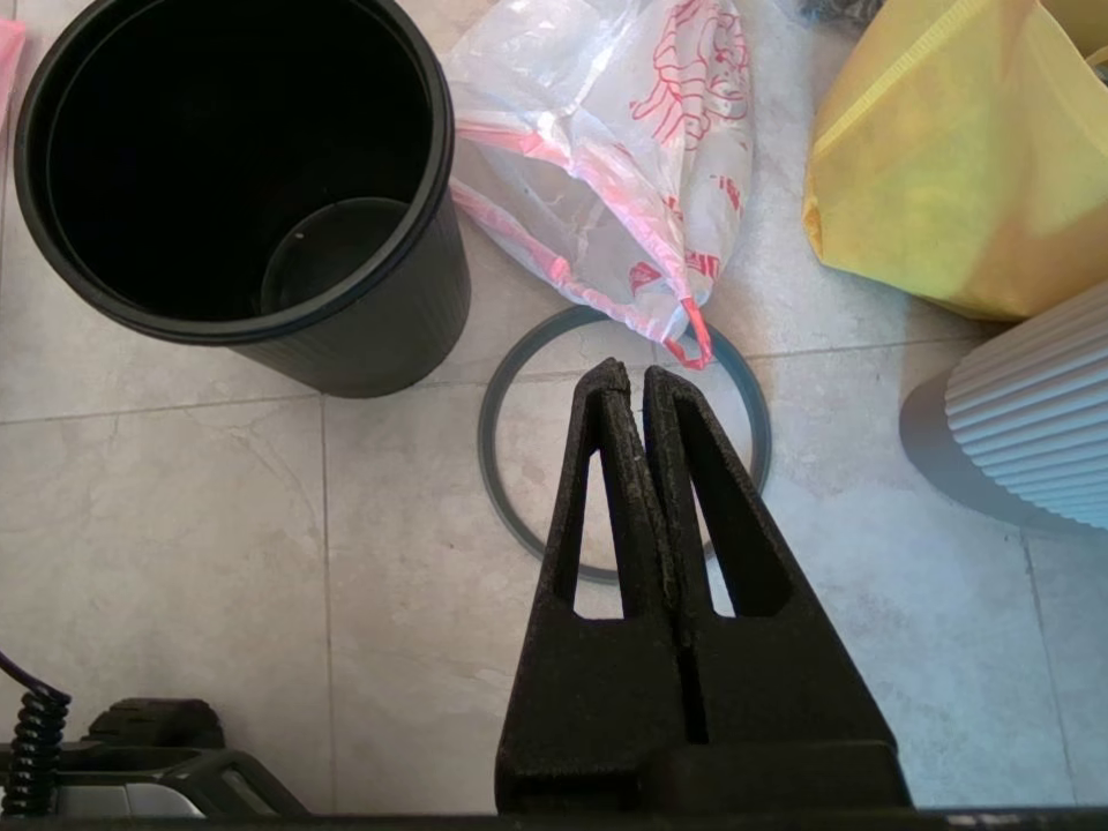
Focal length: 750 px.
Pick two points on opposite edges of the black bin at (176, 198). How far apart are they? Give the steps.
True size: about 25.3 cm
Edges: (20, 198), (449, 198)
Apparent size = 449 - 20 = 429 px
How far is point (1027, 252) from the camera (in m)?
0.49
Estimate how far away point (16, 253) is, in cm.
69.6
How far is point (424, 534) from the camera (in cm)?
65.2
